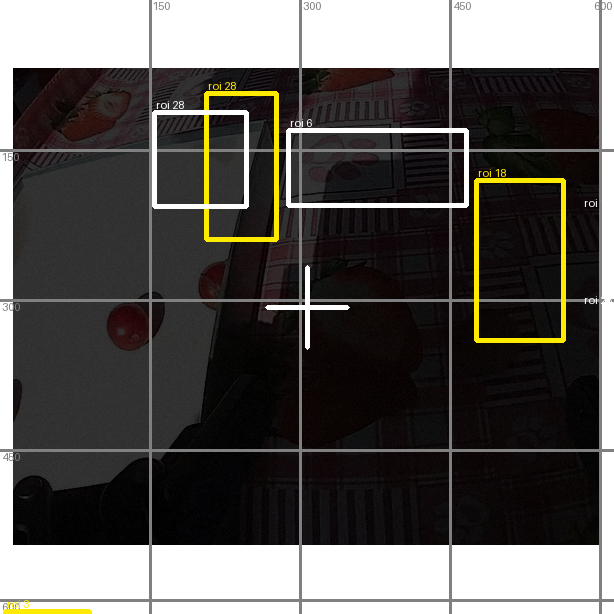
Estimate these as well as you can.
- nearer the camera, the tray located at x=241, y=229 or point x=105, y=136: tray located at x=241, y=229
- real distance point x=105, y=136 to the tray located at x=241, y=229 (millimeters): 251
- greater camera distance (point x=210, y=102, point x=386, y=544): point x=210, y=102
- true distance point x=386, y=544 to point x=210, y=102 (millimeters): 330
